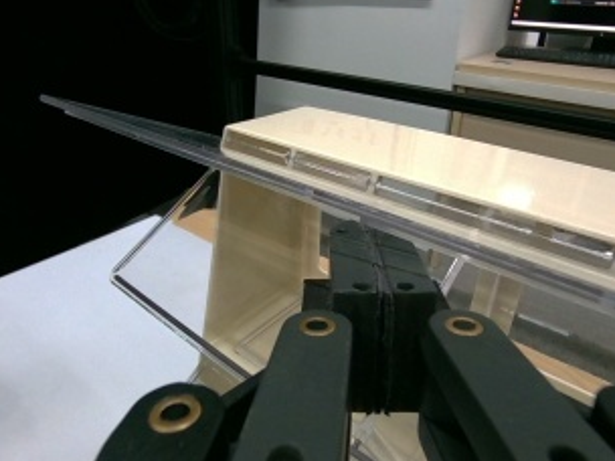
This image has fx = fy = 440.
distance camera to the spot at (456,79): 120.6 cm
the spot at (340,249) distance from the spot at (456,79): 125.1 cm
distance from the spot at (328,330) to the spot at (140,7): 134.2 cm
less depth (the spot at (328,330) vs the spot at (340,249)): the spot at (328,330)
far object the spot at (140,7) vs the spot at (253,267): the spot at (140,7)
direct distance the spot at (237,15)–the spot at (106,251): 92.8 cm
